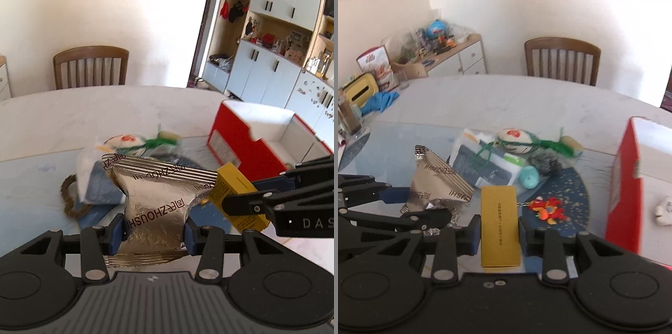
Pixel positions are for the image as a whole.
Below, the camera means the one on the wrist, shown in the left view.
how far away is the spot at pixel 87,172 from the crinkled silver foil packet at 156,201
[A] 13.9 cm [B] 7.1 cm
[A] 13.9 cm
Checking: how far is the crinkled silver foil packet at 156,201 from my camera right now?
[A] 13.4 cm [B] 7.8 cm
[A] 13.4 cm
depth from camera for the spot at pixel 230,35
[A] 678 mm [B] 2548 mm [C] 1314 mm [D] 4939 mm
[B] 2548 mm
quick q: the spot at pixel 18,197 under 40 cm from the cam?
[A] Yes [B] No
[A] Yes
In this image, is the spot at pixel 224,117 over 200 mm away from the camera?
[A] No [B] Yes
[B] Yes
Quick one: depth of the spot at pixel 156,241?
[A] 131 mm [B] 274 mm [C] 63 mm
[A] 131 mm
